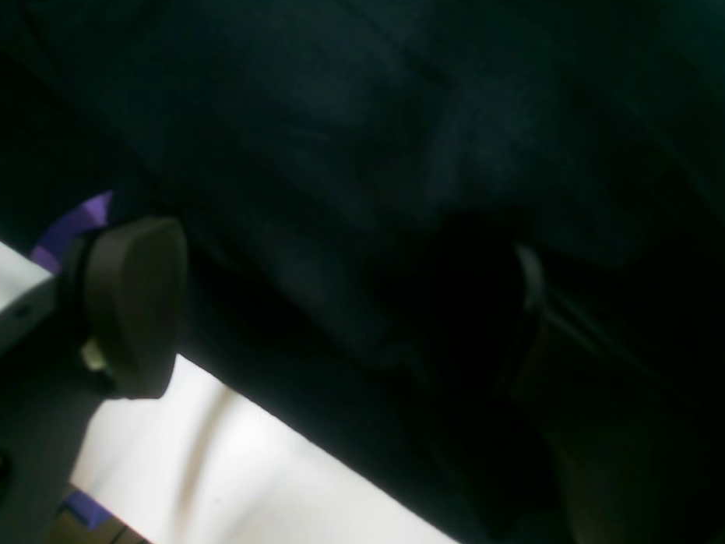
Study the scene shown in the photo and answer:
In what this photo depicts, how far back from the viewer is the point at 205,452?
0.516 feet

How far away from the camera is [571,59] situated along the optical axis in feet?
0.316

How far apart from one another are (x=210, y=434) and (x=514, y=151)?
0.138 metres

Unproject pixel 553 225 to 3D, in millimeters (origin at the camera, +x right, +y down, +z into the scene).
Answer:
(41, -10, 99)

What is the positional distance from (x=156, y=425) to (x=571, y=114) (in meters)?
0.169

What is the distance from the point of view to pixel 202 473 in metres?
0.159

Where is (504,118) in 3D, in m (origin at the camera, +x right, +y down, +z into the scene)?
(0.031, -0.034, 0.098)

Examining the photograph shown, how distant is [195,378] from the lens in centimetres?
15.1

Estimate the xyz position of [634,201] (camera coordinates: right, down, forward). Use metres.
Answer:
(0.057, -0.015, 0.097)

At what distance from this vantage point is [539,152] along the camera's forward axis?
98 mm

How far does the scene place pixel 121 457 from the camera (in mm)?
166

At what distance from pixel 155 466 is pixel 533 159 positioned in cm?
17.1

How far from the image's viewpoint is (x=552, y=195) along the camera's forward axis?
9.9 cm

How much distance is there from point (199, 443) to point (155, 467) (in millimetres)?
26

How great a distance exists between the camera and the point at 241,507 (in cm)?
15.8

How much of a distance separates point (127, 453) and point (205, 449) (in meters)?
0.038

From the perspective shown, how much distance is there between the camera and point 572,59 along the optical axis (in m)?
0.096
